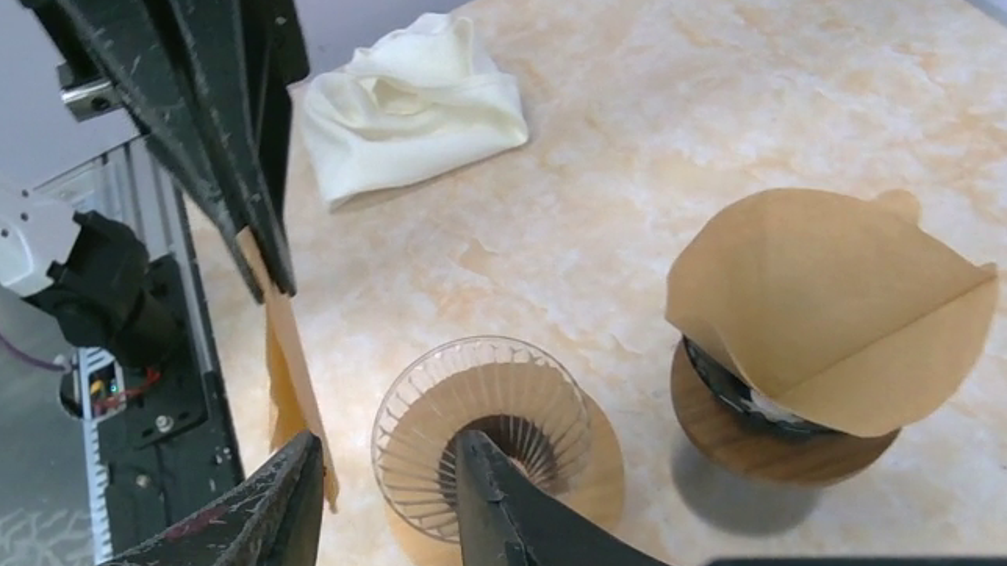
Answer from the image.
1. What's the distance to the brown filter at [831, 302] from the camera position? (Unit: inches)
11.3
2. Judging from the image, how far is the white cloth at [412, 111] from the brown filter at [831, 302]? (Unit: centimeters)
42.6
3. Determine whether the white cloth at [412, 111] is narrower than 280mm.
yes
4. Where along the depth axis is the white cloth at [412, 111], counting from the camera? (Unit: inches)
24.4
